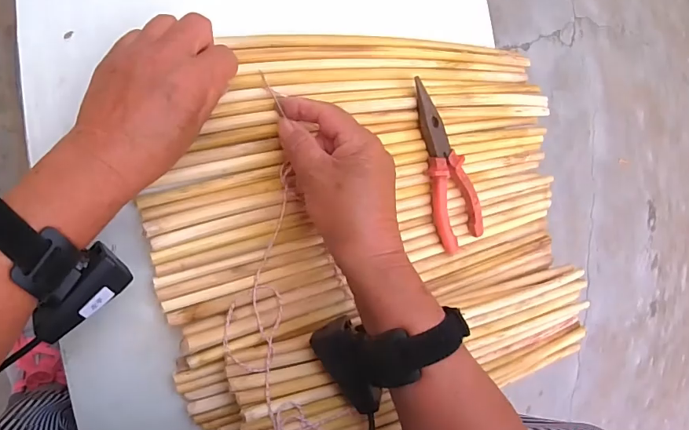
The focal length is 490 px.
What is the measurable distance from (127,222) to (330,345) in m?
0.167

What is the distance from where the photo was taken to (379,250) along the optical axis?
293 millimetres

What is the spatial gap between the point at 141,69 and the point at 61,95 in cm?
8.6

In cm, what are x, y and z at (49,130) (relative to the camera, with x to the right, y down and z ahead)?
(-19.3, -6.4, 28.0)

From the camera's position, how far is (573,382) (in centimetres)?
97.6

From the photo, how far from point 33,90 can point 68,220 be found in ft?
0.407

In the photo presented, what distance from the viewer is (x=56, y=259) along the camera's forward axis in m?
0.217

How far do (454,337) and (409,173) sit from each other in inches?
6.62

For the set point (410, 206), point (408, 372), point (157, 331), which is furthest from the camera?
point (410, 206)

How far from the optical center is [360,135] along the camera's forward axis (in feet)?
1.025

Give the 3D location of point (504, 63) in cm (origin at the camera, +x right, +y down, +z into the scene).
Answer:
(17.4, -15.8, 47.0)

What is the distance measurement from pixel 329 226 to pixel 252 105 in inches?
4.39

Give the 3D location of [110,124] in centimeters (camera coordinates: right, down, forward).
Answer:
(-12.4, -5.3, 24.0)

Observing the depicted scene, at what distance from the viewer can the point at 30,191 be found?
0.217m

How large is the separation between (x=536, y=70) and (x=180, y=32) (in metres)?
0.730

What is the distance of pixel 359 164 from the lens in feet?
1.001

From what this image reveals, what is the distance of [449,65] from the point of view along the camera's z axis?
0.440 m

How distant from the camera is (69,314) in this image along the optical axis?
252 mm

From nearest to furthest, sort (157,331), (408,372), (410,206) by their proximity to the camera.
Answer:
(408,372) < (157,331) < (410,206)

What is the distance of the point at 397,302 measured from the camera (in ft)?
0.947

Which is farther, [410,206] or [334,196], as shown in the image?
[410,206]

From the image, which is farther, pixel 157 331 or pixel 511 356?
pixel 511 356

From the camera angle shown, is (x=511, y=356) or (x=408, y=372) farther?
(x=511, y=356)
